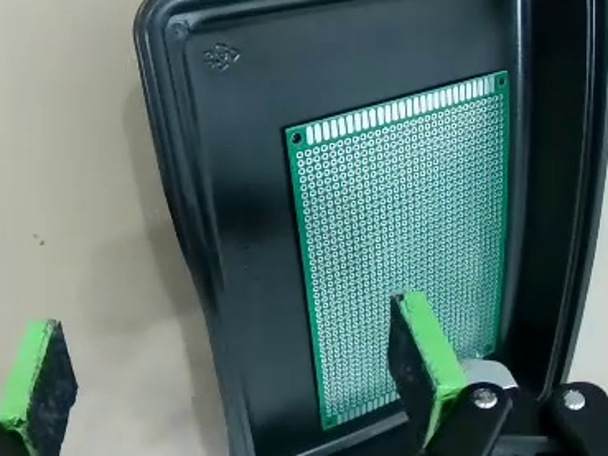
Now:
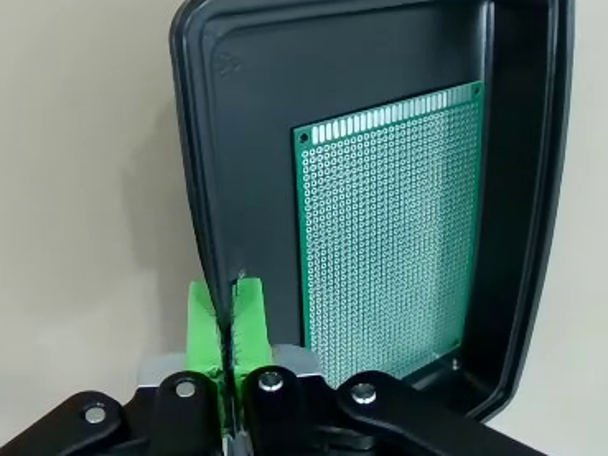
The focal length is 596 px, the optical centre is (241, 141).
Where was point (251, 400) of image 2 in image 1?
on the gripper
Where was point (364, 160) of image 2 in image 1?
moved
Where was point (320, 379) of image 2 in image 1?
on the gripper
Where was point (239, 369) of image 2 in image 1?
on the gripper
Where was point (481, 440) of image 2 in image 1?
on the gripper
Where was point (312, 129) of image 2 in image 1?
moved
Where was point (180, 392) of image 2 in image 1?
on the gripper
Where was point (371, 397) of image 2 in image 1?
on the gripper
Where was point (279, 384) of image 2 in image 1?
on the gripper
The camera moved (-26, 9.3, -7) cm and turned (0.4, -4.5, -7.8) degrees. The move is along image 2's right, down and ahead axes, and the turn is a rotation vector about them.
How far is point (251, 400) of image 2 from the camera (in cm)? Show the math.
In image 1: it moves with the camera, so can't triangulate
Depth by eye ≈ 10.4 cm
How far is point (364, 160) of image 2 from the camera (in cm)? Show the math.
In image 1: it moved, so can't triangulate
Depth by eye ≈ 17.2 cm
